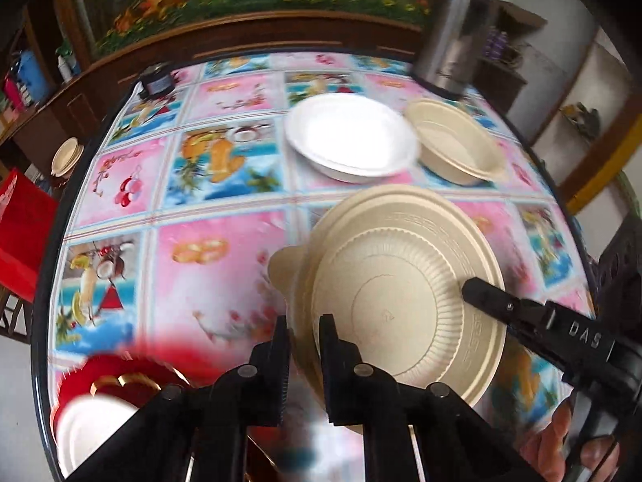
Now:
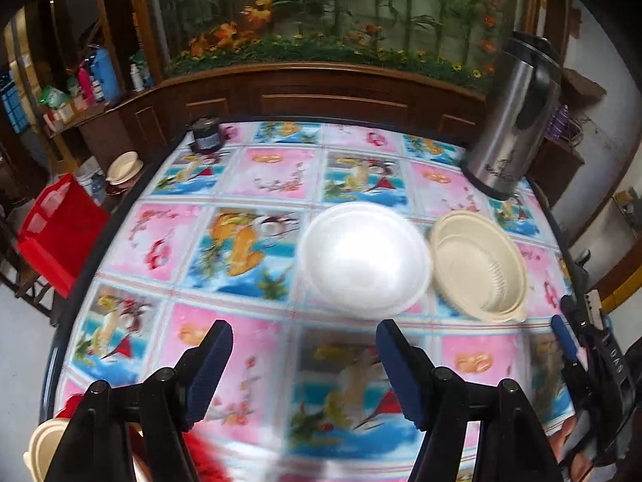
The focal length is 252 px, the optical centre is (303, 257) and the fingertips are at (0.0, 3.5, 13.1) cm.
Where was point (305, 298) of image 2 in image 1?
[301, 183]
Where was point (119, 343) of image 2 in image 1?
[103, 298]
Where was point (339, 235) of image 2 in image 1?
[324, 118]
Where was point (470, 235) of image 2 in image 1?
[438, 121]
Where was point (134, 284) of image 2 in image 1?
[108, 229]
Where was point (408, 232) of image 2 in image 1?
[385, 110]
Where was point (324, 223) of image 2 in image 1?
[304, 111]
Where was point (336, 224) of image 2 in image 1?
[318, 110]
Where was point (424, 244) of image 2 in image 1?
[404, 119]
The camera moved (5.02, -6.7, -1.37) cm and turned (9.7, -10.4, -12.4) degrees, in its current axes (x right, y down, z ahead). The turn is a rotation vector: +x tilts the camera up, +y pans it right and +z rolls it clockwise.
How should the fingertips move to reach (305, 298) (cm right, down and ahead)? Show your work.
Same point in image 1: (301, 183)
Lens distortion: small
Without the rotation = (301, 183) rotated by (-9.7, 10.4, 12.4) degrees = (358, 233)
Parallax in y = 233 - 298 = -65 px
Pixels from centre = 233 - 257 = -24 px
Depth = (focal length * move down - pixels from centre * move ahead) / parallax = (252 * (-6.7) - (-24) * (-1.37)) / (-65) = (-1688.4 - 32.88) / (-65) = -1721.28 / (-65) = 26.5 cm
Right of the camera = (x - centre x) * depth / focal length = (305 - 303) * 26.5 / 252 = 0.2 cm
Down from the camera = (y - centre y) * depth / focal length = (298 - 257) * 26.5 / 252 = 4.3 cm
From the fingertips = (right, down, depth) - fingertips = (0.2, 4.3, 26.5) - (0.0, 3.5, 13.1) = (0.2, 0.8, 13.4) cm
Between the fingers? no
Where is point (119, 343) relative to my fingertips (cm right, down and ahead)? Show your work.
Same point in image 1: (103, 298)
Lens distortion: too large to triangulate
Depth by eye ~ 22.4 cm
Right of the camera ~ -21.6 cm
Down from the camera ~ 10.2 cm
From the fingertips = (right, down, depth) - fingertips = (-21.6, 10.2, 22.4) - (0.0, 3.5, 13.1) = (-21.6, 6.7, 9.3) cm
Between the fingers? no
